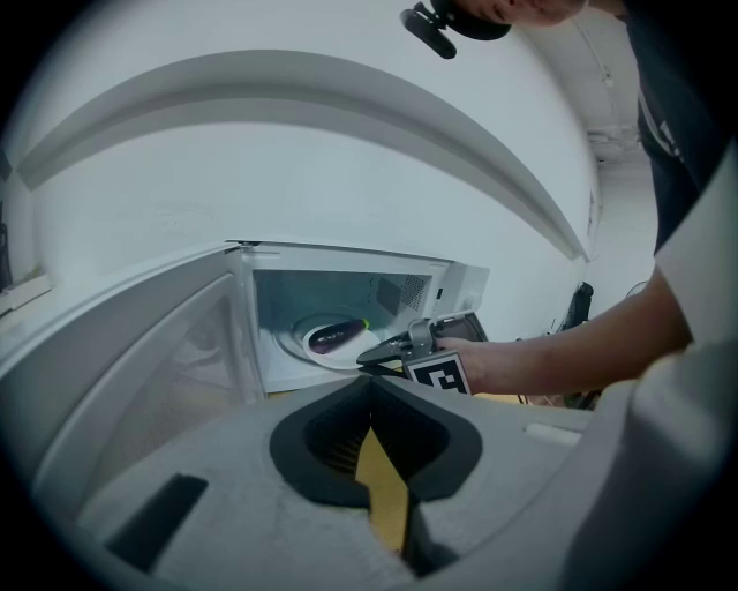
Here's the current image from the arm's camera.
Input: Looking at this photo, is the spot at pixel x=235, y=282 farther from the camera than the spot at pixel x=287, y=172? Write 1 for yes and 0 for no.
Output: 0
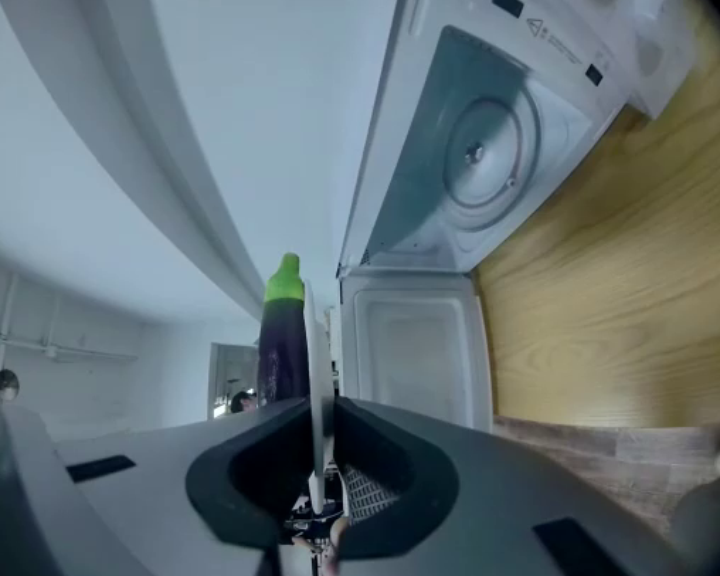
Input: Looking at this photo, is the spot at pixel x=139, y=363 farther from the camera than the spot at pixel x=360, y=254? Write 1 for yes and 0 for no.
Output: 1
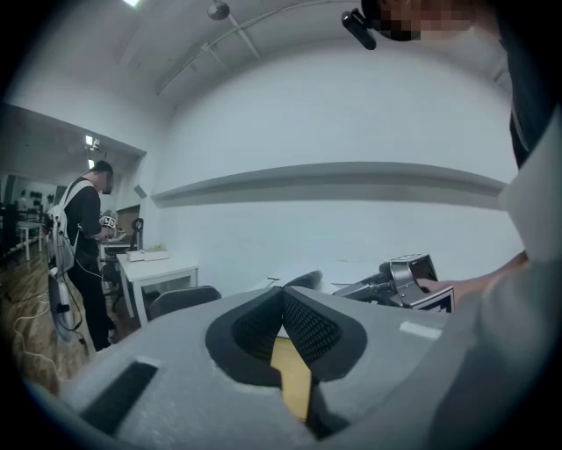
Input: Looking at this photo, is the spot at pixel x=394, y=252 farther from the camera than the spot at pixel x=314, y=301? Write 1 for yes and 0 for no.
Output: 1
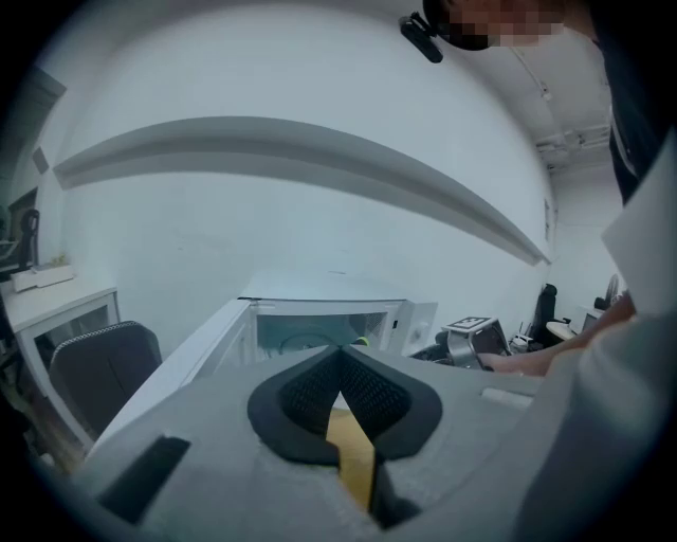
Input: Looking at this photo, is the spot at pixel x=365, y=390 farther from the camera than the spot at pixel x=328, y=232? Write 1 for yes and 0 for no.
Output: 0
